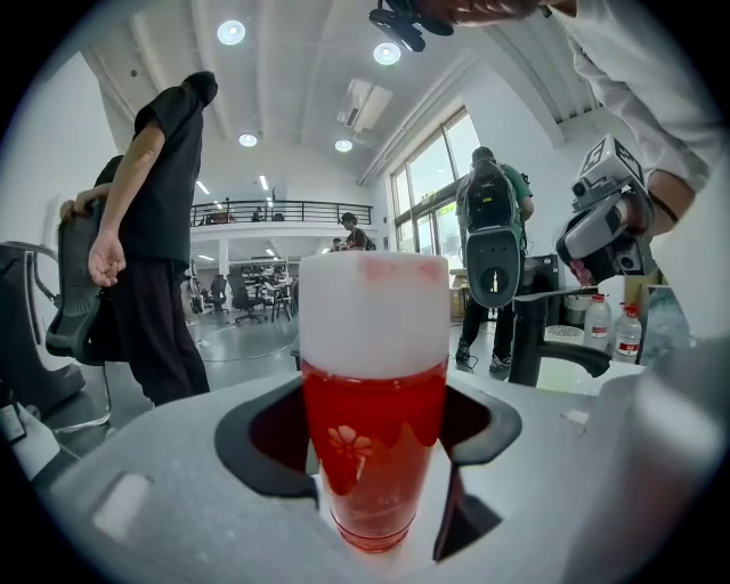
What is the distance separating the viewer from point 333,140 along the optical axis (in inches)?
182.14

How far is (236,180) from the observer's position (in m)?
4.899

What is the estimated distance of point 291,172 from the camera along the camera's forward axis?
4.851 m

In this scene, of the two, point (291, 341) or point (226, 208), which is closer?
point (291, 341)

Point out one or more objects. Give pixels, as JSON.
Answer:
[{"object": "red see-through bottle", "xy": [373, 439]}]

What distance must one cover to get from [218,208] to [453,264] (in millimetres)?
7210

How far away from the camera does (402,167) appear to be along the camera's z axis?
15.411ft

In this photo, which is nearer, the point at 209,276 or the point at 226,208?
the point at 226,208

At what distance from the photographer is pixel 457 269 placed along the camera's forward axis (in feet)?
9.800

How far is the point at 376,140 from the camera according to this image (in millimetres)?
4415

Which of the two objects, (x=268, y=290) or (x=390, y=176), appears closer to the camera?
(x=268, y=290)

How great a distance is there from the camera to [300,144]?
15.611 ft

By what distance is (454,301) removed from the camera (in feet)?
8.761

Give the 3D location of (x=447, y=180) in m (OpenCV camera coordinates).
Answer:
(1.819, -2.500, 3.344)

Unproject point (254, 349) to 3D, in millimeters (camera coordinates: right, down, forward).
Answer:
(-1231, 650, 1633)

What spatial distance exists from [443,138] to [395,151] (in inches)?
63.07

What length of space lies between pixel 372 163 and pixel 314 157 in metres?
2.095

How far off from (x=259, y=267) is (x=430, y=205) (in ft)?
17.029
